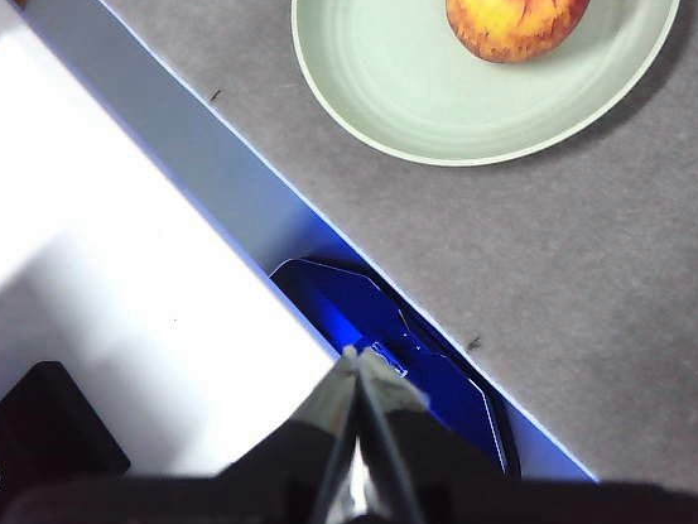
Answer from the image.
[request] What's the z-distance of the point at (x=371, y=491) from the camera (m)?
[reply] 0.11 m
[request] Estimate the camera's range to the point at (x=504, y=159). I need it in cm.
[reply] 28 cm
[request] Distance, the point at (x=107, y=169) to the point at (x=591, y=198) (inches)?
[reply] 11 in
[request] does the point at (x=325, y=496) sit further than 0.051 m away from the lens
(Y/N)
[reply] Y
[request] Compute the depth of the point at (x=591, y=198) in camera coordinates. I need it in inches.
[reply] 11 in
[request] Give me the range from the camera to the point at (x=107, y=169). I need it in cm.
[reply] 37 cm
